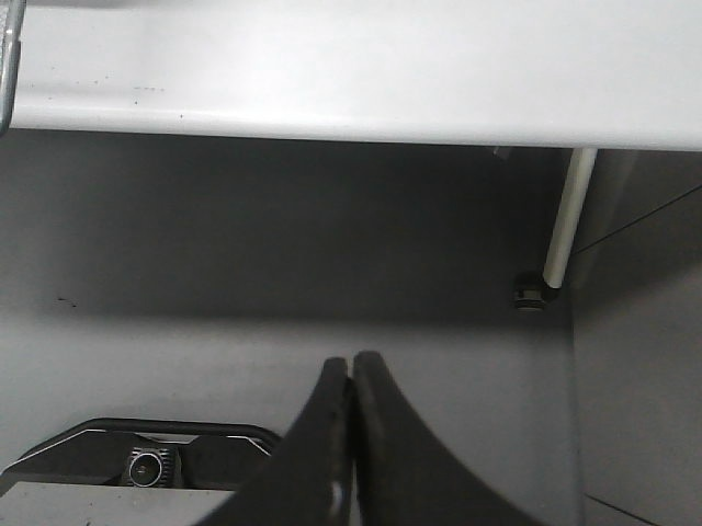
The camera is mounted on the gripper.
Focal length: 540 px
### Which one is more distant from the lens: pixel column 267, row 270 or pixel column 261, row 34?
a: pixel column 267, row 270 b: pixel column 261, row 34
a: pixel column 267, row 270

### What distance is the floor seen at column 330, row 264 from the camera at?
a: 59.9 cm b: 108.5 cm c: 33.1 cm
b: 108.5 cm

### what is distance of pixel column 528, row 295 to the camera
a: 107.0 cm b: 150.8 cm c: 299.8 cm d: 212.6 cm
a: 107.0 cm

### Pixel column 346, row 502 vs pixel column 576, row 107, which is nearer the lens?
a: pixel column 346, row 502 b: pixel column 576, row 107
a: pixel column 346, row 502

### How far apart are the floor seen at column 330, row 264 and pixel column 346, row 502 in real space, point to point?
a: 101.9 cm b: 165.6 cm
a: 101.9 cm

